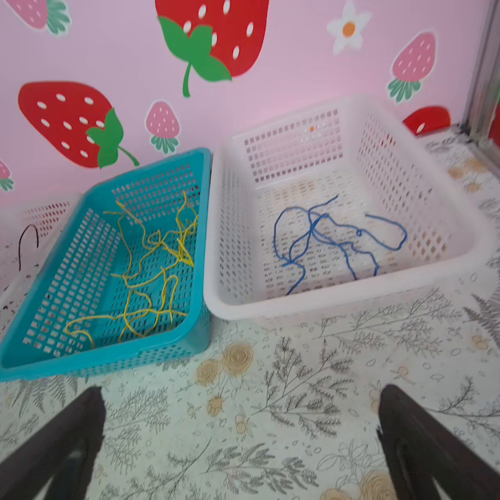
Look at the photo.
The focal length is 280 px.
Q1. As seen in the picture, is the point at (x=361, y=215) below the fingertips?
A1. No

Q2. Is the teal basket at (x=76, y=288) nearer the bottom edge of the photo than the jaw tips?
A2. No

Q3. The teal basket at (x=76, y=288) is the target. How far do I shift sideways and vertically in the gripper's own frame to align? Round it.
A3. Left: 26 cm / down: 17 cm

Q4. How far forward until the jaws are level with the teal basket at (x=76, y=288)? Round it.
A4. 31 cm

